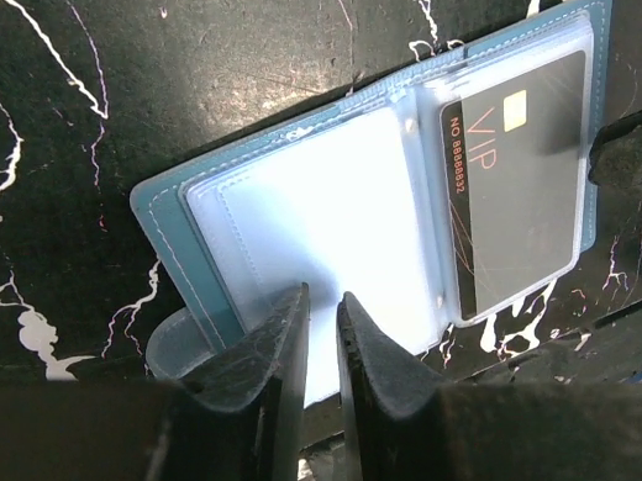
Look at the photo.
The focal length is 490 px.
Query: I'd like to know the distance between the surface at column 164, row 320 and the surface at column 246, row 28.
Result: Close to 83 millimetres.
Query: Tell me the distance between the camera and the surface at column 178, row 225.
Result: 124 millimetres.
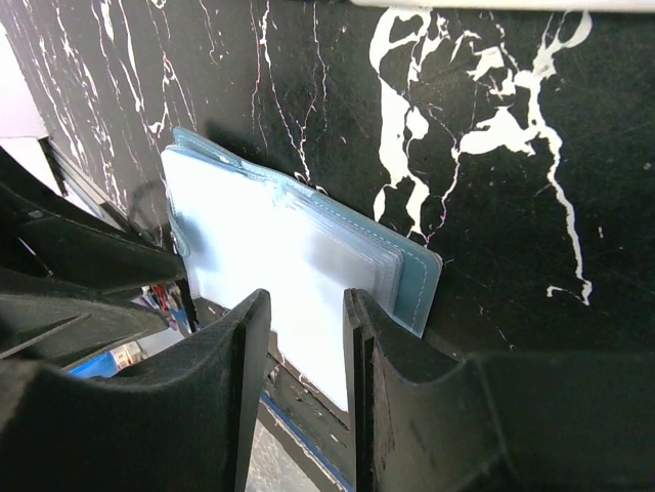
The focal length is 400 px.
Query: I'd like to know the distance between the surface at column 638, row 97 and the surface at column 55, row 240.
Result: Close to 246 millimetres.
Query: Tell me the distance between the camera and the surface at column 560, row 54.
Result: 81 millimetres.
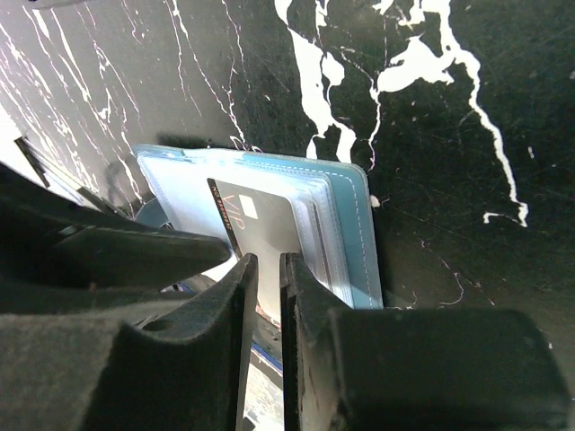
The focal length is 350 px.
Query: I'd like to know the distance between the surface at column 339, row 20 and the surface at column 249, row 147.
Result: Close to 68 millimetres.
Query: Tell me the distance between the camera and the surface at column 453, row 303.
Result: 119 millimetres.
